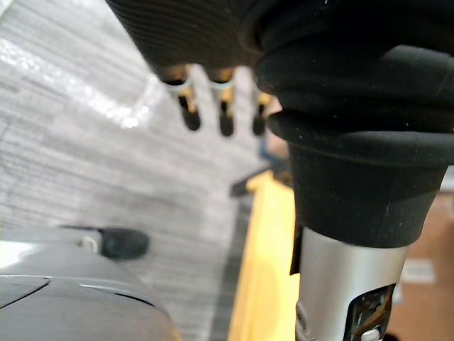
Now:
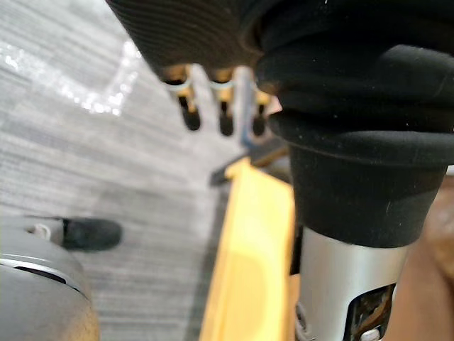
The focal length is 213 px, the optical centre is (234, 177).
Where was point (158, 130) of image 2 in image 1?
[182, 143]
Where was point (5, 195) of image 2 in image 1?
[43, 205]
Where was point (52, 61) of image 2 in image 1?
[87, 79]
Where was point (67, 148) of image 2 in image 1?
[100, 160]
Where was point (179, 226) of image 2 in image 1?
[201, 237]
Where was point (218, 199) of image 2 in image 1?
[238, 210]
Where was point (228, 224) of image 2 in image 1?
[252, 236]
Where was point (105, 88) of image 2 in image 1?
[134, 104]
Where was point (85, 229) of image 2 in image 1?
[117, 239]
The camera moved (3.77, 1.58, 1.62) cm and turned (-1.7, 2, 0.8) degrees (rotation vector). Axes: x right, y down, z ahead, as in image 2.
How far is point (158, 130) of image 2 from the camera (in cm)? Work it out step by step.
Same point in image 1: (182, 143)
Lens distortion: small
Without the rotation = (182, 143) rotated by (1.7, -2, -0.8) degrees = (173, 137)
Shift in x = 173 − 158 = 15 px
Pixels from centre = 173 − 234 = -61 px
Depth = (focal length × move right − pixels from centre × move ahead) / shift = (213 × 3.77 − (-61) × 1.62) / 15 = (803.01 − (-98.82)) / 15 = 901.83 / 15 = 60.1 cm
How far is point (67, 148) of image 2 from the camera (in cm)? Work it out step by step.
Same point in image 1: (100, 160)
Lens distortion: small
Without the rotation = (100, 160) rotated by (1.7, -2, -0.8) degrees = (89, 155)
Shift in x = 89 − 67 = 22 px
Pixels from centre = 89 − 234 = -145 px
Depth = (focal length × move right − pixels from centre × move ahead) / shift = (213 × 3.77 − (-145) × 1.62) / 22 = (803.01 − (-234.9)) / 22 = 1037.91 / 22 = 47.2 cm
